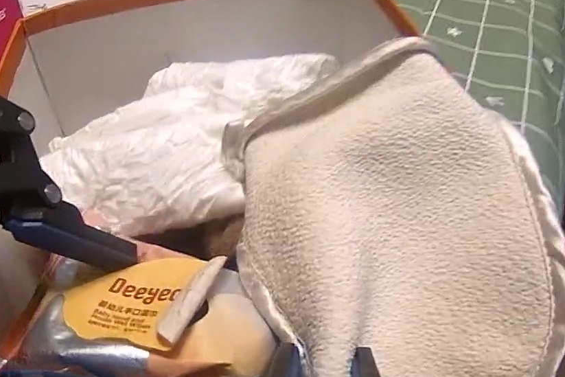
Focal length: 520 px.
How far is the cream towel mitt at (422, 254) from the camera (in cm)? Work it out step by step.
Real size ≈ 10.3 cm
Edges: (244, 286), (561, 230)
Size in pixels = √((561 - 244)² + (286 - 230)²) = 322 px
Distance = focal length · real size / size in pixels = 520 · 10.3 / 322 = 16.6 cm
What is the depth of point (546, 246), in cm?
14.6
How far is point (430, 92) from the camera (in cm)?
16.4
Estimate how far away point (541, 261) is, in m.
0.146
